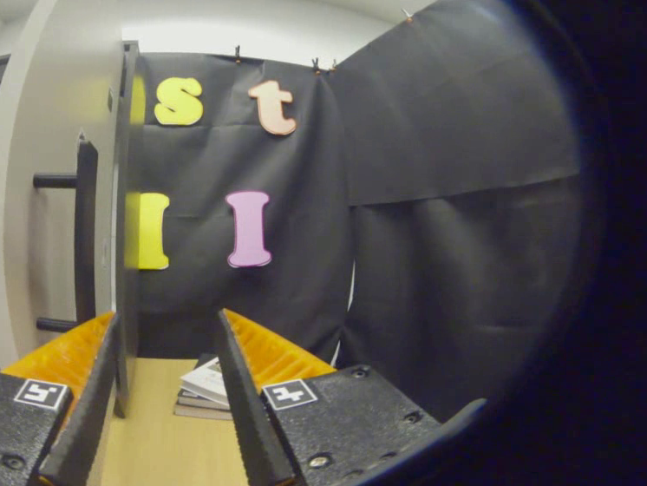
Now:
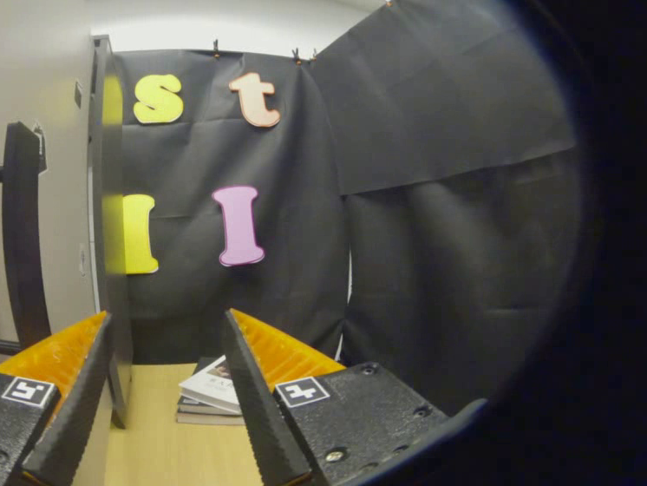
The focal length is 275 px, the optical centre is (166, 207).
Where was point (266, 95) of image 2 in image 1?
[284, 104]
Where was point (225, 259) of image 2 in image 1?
[233, 260]
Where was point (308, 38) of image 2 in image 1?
[328, 48]
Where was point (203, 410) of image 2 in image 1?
[201, 404]
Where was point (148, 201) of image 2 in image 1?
[163, 200]
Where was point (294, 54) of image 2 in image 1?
[314, 63]
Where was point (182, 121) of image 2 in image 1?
[201, 125]
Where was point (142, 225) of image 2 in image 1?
[156, 222]
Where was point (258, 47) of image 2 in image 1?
[278, 55]
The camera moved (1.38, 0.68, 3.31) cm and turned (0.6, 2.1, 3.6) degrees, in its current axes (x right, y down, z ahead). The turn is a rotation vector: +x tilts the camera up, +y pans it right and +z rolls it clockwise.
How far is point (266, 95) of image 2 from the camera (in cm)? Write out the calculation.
In image 1: (284, 104)
Lens distortion: too large to triangulate
Estimated depth ≈ 89.9 cm
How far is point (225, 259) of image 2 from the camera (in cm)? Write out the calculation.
In image 1: (233, 260)
Lens distortion: too large to triangulate
Estimated depth ≈ 82.6 cm
